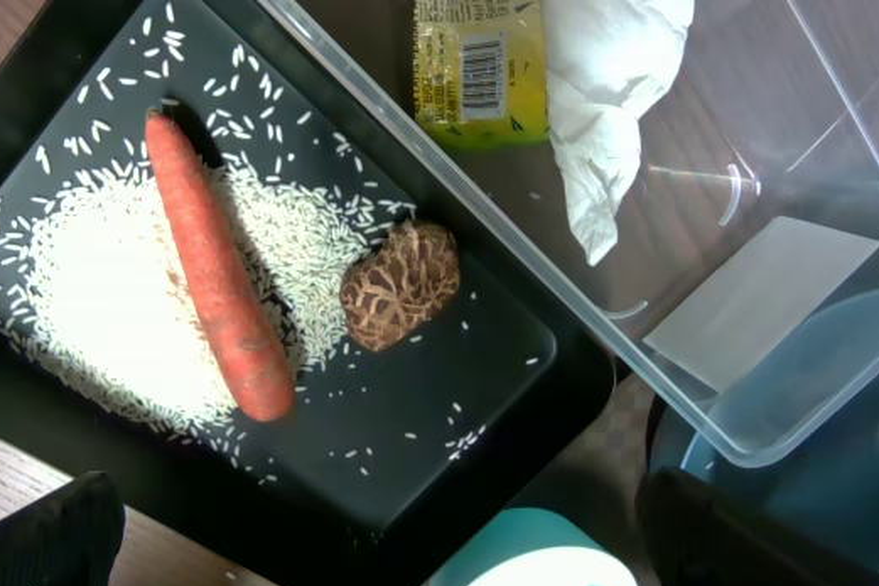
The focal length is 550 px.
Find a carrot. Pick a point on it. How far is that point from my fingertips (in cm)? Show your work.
Where the fingertips would meet: at (376, 498), depth ≈ 9.5 cm
Carrot: at (248, 352), depth ≈ 22.9 cm
Forward = object depth - fingertip depth = 22.9 - 9.5 = 13.4 cm
Right of the fingertips ≈ -5.4 cm
Down from the fingertips ≈ -1.4 cm
Total distance = sqrt(forward^2 + right^2 + down^2) = sqrt(13.4^2 + (-5.4)^2 + (-1.4)^2) = 14.5 cm
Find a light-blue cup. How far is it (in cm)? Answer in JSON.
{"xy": [530, 564], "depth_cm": 26.4}
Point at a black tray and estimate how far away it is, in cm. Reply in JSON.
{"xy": [346, 534], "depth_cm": 30.8}
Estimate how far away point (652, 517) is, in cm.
9.2
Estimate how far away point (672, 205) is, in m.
0.28
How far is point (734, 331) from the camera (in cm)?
25.4
